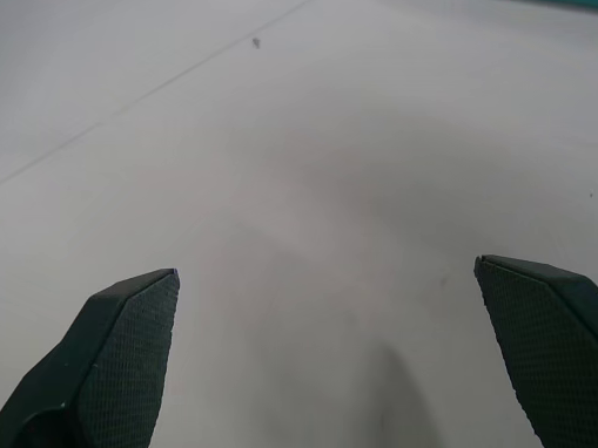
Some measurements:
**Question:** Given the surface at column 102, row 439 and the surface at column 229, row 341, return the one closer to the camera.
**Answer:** The surface at column 102, row 439.

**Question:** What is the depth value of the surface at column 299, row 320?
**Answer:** 140 mm.

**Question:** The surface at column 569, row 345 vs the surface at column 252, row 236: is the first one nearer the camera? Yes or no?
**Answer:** Yes.

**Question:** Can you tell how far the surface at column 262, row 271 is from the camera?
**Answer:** 154 mm.

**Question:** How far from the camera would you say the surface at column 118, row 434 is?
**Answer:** 67 mm.

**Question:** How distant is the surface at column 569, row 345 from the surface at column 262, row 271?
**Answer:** 99 mm.

